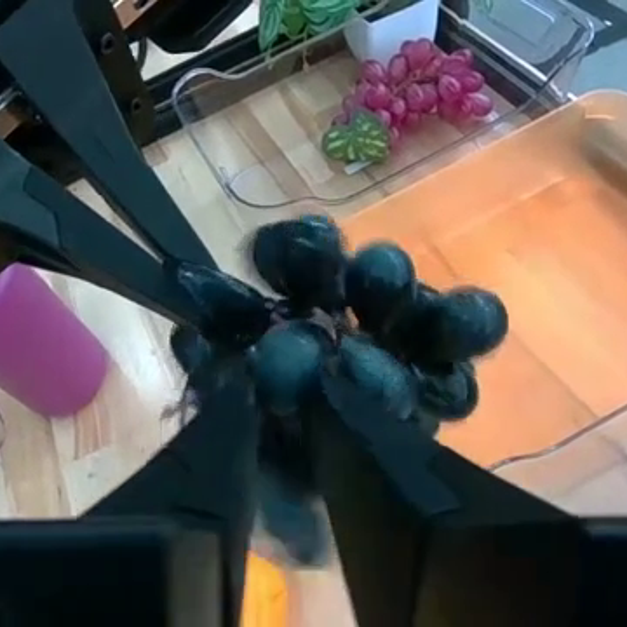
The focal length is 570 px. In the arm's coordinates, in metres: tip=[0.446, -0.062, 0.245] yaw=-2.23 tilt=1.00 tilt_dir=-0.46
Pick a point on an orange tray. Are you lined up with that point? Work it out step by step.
Orange tray: pixel (593, 281)
Spot straight below the gripper: (294, 405)
Offset right in the picture ≈ 0.156 m
Offset up in the picture ≈ 0.181 m
Picture right, in the arm's axes = (cos(yaw), sin(yaw)) = (cos(-2.23), sin(-2.23)) = (-0.612, -0.790)
Picture up, in the arm's axes = (-sin(yaw), cos(yaw)) = (0.790, -0.612)
Move = offset right · picture right + offset up · picture up = 0.156 · (-0.612, -0.790) + 0.181 · (0.790, -0.612) = (0.048, -0.234) m
Goal = tip + move = (0.446, -0.062) + (0.048, -0.234) = (0.494, -0.296) m
Distance to move = √(0.048² + (-0.234)²) = 0.239 m
Lined up (within 0.02 m)? 0.239 ≥ 0.02, so no
